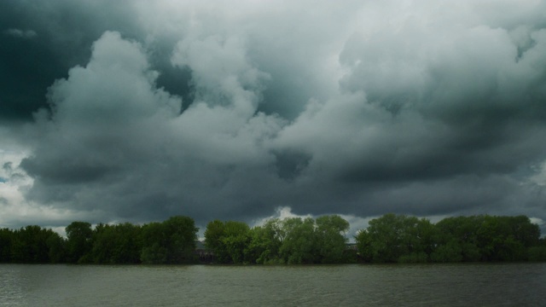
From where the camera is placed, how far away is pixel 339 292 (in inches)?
2104

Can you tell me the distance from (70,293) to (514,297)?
176ft

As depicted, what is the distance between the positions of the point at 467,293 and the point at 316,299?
17.8 m

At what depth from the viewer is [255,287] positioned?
63.5 metres

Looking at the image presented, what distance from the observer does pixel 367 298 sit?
4759 centimetres

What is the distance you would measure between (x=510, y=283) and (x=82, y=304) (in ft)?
180

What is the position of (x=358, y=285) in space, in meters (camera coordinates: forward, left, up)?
(63.19, -12.61, -19.38)

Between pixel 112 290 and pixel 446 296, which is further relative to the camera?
pixel 112 290

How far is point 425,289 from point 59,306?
42725 millimetres

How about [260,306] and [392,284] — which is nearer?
[260,306]

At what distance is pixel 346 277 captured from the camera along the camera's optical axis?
7912 centimetres

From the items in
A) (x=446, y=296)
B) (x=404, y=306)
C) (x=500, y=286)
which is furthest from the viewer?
(x=500, y=286)

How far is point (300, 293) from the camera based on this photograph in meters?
53.7

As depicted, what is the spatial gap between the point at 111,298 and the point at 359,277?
148ft

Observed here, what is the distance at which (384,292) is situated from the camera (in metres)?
52.1

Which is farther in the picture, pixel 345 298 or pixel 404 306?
pixel 345 298

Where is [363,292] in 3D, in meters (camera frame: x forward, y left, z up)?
(52.75, -11.15, -17.12)

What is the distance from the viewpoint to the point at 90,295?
5475 cm

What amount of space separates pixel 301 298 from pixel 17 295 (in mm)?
37048

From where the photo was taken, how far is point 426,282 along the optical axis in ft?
211

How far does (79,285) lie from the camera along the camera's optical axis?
71.1 m

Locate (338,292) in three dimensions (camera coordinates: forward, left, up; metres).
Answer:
(54.41, -8.26, -17.55)

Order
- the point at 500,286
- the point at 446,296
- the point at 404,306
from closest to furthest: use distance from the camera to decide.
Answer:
the point at 404,306 < the point at 446,296 < the point at 500,286
